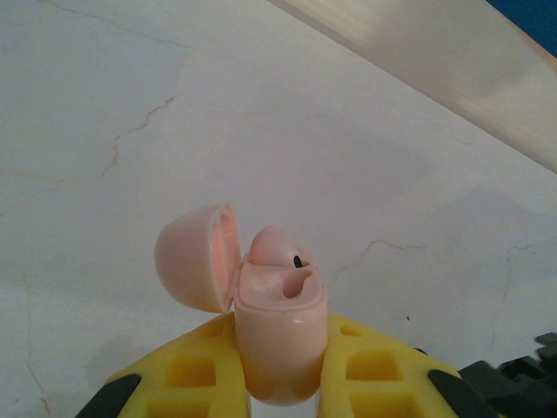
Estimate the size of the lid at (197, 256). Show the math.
Real size ≈ 2.2 cm
Opposite edges: (197, 210), (197, 308)
Size in the image = 308 − 210 = 98 px
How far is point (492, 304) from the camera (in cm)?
35.4
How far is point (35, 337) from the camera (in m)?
0.161
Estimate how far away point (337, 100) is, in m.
0.389
